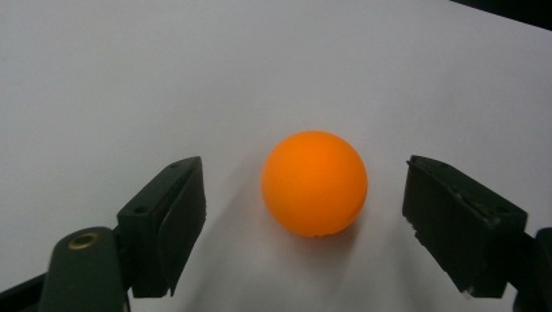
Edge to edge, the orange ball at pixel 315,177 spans 3.7 cm.
